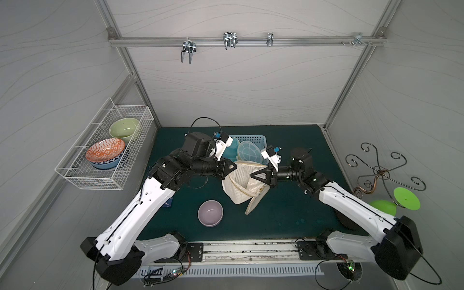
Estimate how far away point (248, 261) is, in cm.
73.8
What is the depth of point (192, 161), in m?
0.466
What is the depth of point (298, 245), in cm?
76.6
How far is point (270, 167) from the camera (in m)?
0.661
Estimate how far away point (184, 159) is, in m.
0.472
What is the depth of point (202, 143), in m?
0.475
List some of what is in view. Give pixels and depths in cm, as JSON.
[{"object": "white slotted cable duct", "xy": [218, 270], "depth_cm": 71.5}, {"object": "lilac ceramic bowl", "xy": [210, 212], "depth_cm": 84.8}]
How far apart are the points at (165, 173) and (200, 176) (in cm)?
11.6
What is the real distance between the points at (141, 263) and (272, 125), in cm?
105.8
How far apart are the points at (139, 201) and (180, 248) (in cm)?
35.8
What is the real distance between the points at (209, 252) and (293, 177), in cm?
49.6
